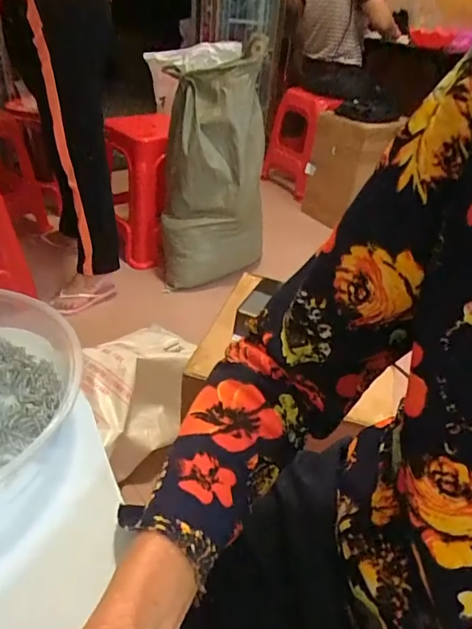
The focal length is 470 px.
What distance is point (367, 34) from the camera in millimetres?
2253

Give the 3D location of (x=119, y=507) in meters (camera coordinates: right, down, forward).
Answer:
(-0.068, 0.113, 0.275)

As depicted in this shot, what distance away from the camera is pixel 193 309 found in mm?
1819

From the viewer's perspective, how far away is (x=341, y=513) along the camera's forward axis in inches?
14.47

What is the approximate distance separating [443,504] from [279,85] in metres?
2.482

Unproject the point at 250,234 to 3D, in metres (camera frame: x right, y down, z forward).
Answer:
(0.056, -0.299, 1.762)

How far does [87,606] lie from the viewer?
241 mm

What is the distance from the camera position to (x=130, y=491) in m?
1.067

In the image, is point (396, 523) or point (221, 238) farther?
point (221, 238)

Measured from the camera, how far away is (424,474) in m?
0.254

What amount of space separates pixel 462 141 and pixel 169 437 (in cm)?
97.7

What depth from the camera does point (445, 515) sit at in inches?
9.81

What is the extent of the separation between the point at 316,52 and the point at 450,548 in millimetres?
2353

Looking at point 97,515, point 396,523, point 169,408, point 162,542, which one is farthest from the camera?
point 169,408

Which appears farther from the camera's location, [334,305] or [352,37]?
[352,37]

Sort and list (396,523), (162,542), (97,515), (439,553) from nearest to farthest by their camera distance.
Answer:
(162,542)
(439,553)
(97,515)
(396,523)

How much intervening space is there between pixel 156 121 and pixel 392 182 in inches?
66.16

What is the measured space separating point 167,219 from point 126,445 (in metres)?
0.934

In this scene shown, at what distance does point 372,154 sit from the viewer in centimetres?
199.5

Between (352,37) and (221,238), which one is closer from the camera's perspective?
(221,238)

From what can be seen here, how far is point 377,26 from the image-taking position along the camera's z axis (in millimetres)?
2264

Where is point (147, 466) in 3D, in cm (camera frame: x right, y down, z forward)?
(-20.0, 34.4, 106.7)

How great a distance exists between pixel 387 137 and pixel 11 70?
4.899 feet
